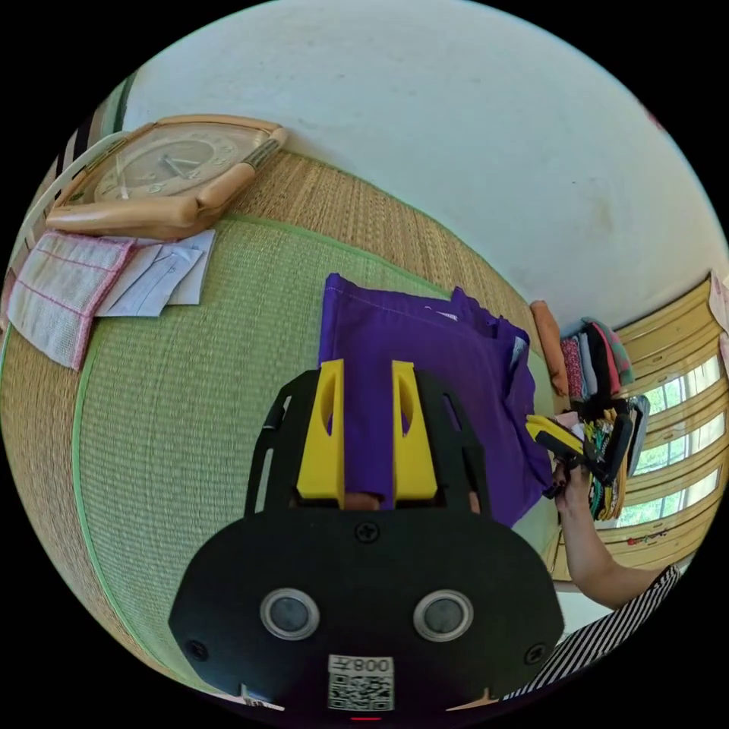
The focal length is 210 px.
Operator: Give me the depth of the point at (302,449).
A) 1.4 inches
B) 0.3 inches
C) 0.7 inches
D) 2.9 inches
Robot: D
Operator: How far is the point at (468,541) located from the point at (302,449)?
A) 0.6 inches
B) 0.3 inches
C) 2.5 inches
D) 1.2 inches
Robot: C
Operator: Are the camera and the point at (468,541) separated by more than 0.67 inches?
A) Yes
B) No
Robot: A
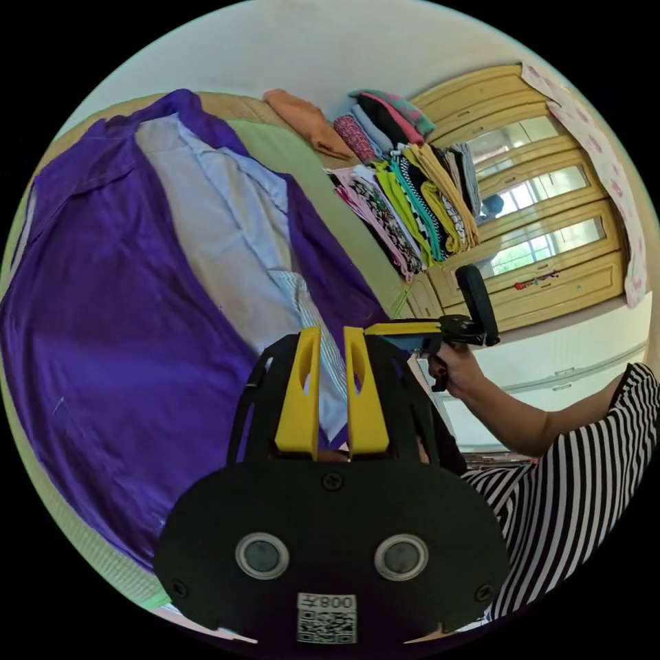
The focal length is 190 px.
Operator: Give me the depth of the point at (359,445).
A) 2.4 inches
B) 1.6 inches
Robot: A
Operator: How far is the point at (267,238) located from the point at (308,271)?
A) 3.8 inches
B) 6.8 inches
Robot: A
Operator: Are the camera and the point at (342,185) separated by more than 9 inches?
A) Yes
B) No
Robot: A
